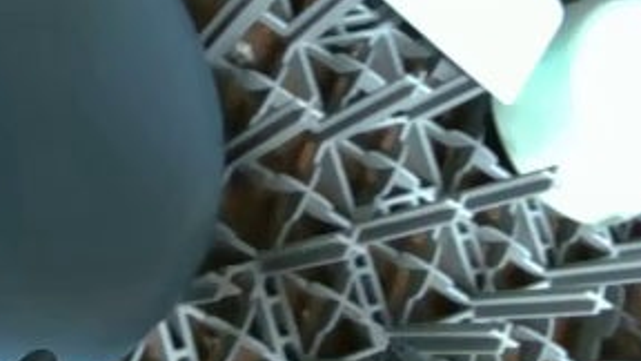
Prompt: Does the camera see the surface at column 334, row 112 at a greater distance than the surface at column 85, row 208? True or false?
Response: True

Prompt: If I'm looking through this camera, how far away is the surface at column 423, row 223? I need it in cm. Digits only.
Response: 34.3

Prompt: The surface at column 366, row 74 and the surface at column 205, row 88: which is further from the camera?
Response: surface at column 366, row 74

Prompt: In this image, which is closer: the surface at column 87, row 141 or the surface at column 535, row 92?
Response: surface at column 87, row 141

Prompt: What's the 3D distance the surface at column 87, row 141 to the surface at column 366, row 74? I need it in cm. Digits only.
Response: 19.7

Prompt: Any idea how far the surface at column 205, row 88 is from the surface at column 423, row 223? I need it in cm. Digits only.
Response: 13.0

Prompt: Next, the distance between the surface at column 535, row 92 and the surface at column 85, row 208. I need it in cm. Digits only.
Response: 24.1

